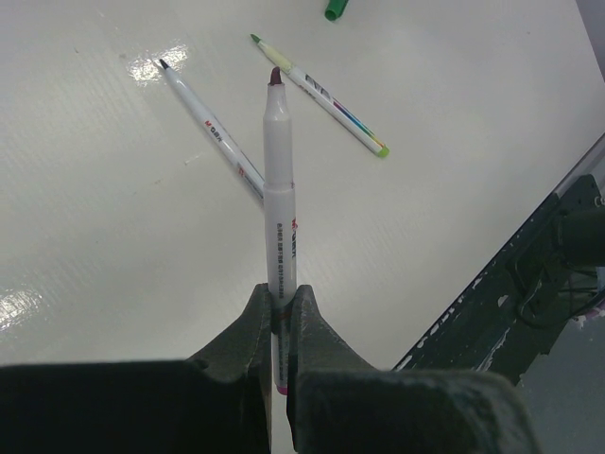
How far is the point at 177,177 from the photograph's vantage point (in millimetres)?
225

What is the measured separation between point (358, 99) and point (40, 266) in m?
0.244

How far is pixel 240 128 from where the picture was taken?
0.810 ft

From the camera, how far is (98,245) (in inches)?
7.97

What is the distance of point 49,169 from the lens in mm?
194

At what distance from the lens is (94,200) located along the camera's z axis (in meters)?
0.203

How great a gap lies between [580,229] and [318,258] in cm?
29.7

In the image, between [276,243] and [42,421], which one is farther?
[276,243]

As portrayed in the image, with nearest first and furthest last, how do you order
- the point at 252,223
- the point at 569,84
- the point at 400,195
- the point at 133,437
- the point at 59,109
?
the point at 133,437 → the point at 59,109 → the point at 252,223 → the point at 400,195 → the point at 569,84

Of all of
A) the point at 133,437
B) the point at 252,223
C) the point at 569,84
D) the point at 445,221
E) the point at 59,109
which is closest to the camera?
the point at 133,437

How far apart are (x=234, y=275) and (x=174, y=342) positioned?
54 mm

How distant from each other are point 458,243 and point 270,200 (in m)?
0.277

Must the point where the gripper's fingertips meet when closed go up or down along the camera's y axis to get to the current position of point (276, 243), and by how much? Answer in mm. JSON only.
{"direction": "up", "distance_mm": 21}

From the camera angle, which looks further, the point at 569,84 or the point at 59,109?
the point at 569,84

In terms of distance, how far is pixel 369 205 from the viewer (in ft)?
0.966

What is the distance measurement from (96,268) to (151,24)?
15.1 centimetres

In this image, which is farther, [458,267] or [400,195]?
[458,267]

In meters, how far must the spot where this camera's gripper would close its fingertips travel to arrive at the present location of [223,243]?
0.100

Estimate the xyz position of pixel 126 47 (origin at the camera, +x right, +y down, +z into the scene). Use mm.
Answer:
(-108, -108, 216)

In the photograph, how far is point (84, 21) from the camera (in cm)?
20.7

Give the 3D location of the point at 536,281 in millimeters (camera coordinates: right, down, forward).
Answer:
(238, 53, 378)

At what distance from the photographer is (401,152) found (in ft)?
1.033

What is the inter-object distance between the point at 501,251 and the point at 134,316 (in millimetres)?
339

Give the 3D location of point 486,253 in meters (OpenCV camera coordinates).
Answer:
(0.177, 0.022, 0.361)

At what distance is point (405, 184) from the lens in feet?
1.033

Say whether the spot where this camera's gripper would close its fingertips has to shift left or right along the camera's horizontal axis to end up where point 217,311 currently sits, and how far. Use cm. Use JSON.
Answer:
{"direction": "left", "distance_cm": 4.8}

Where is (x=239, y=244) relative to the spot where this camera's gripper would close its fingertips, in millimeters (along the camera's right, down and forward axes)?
(-36, -16, 93)
